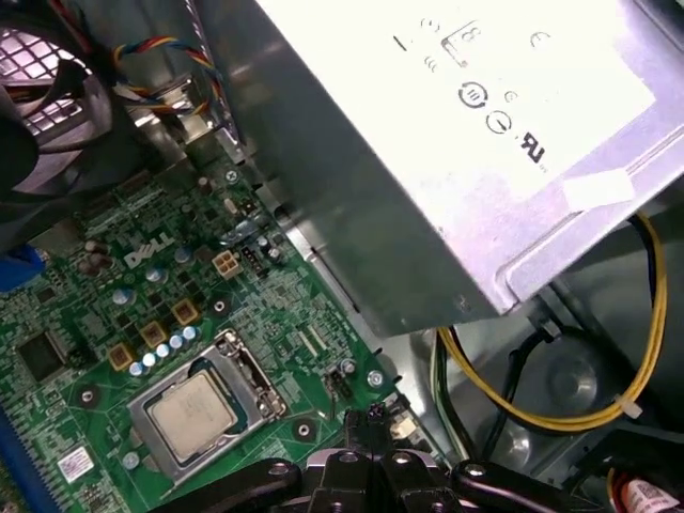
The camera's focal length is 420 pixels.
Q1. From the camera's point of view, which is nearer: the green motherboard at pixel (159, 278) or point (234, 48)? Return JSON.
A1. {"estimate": "point (234, 48)"}

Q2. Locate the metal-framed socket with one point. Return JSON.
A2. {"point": [262, 375]}

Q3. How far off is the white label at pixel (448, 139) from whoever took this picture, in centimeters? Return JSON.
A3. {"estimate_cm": 9.0}

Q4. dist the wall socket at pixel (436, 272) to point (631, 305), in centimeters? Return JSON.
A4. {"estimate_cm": null}

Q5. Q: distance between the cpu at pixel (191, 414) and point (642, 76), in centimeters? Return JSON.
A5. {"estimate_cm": 21.0}

